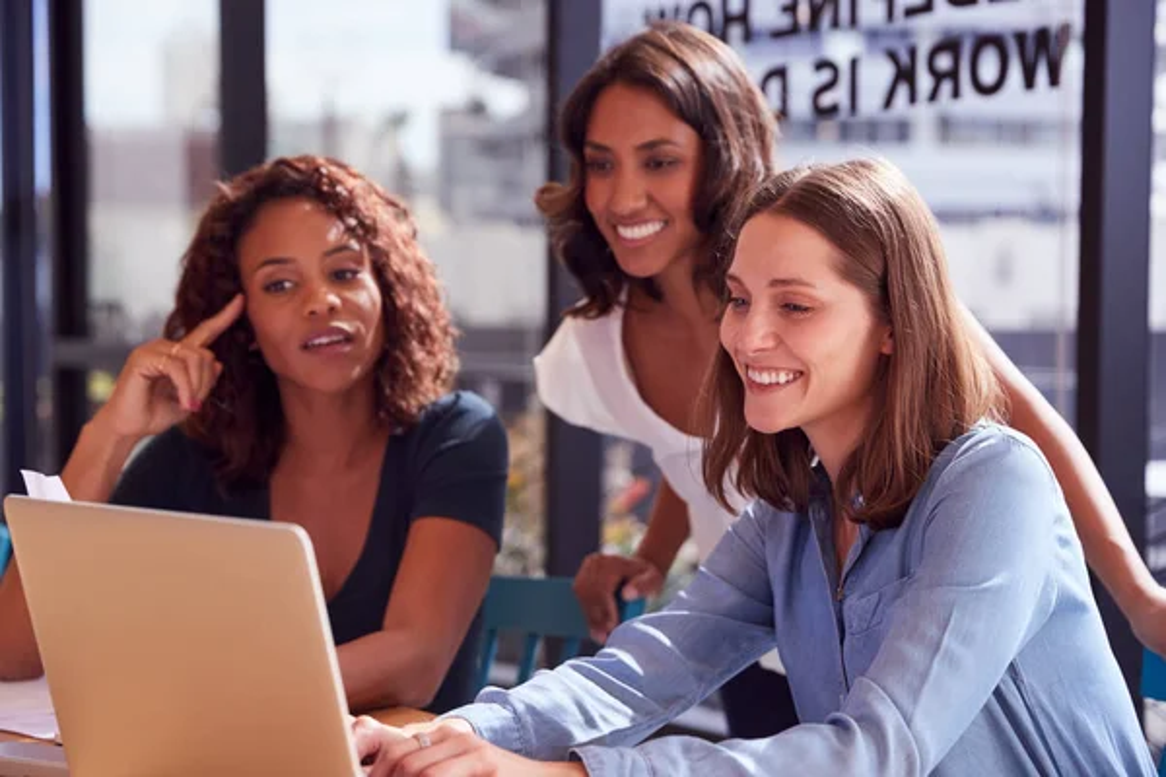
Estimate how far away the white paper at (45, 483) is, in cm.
161.6
